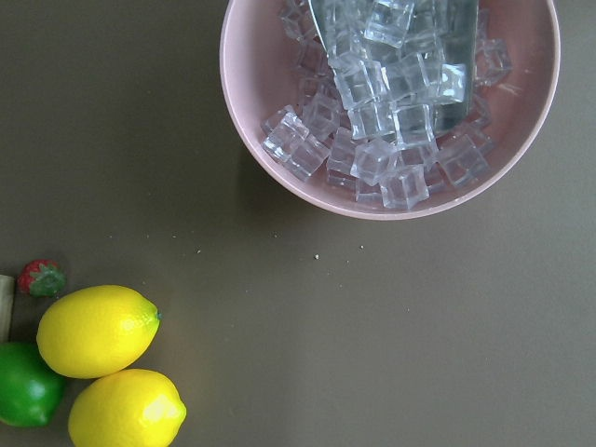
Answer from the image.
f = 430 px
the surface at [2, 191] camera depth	14.8 in.
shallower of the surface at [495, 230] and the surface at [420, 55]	The surface at [420, 55].
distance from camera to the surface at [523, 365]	13.2 in.
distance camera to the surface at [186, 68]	14.3 in.
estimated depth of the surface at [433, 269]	13.5 in.
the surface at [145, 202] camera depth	14.3 in.
